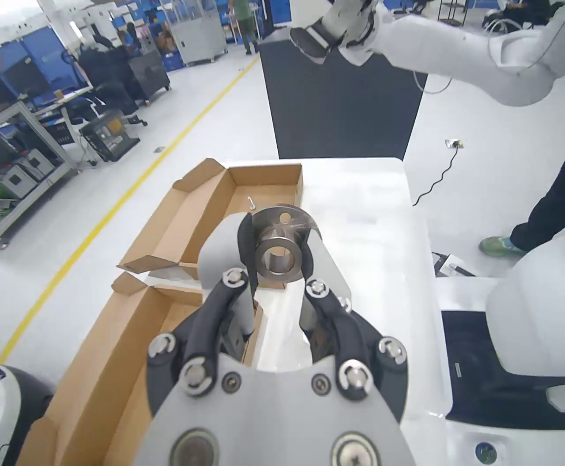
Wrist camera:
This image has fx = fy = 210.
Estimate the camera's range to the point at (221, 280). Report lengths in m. 0.089
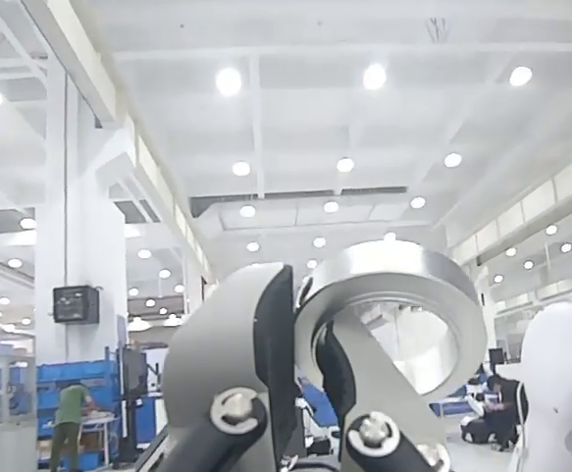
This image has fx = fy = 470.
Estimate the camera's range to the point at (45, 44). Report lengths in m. 5.409
